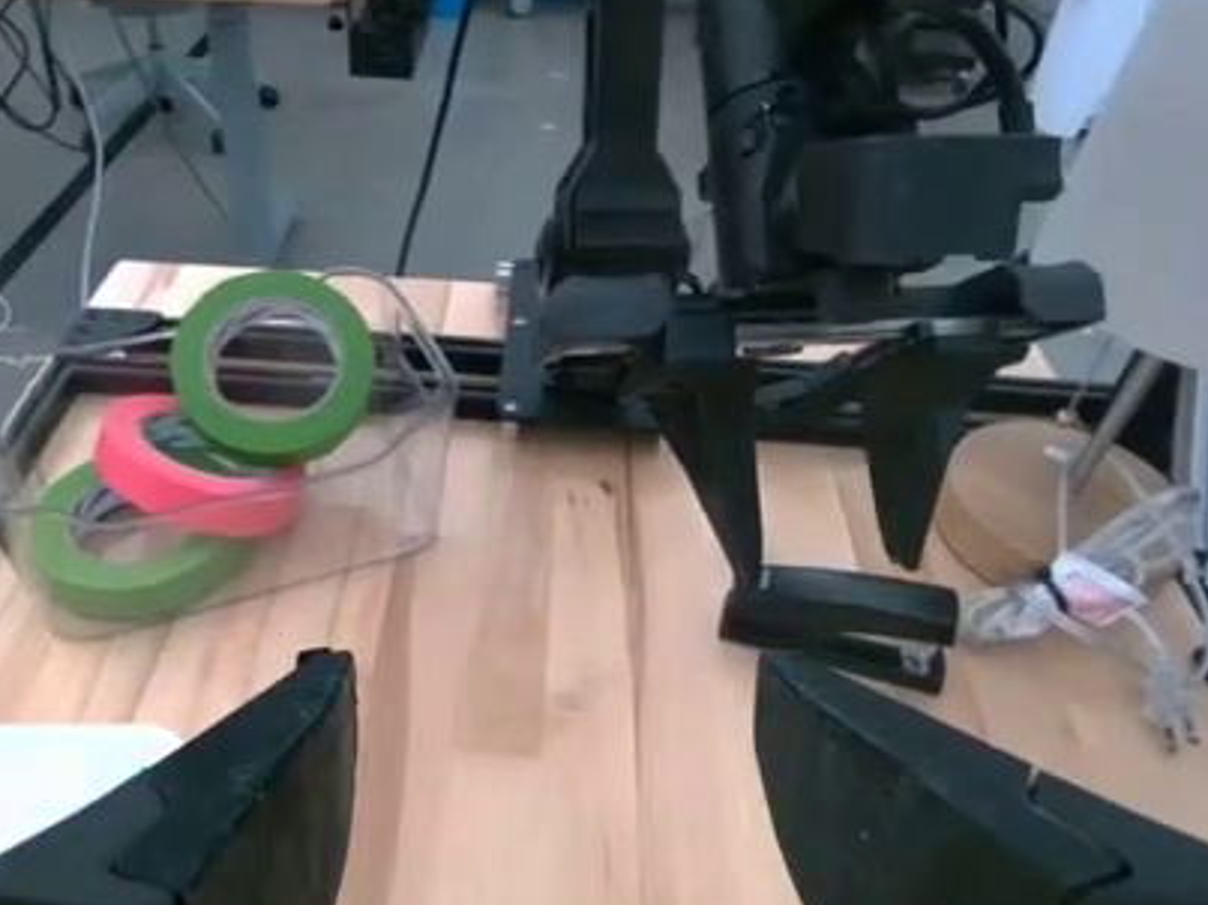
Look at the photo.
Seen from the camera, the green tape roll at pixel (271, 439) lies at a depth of 55.6 cm.
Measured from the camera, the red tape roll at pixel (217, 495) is 52.8 cm away.
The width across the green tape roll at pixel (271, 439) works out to 11.6 cm.
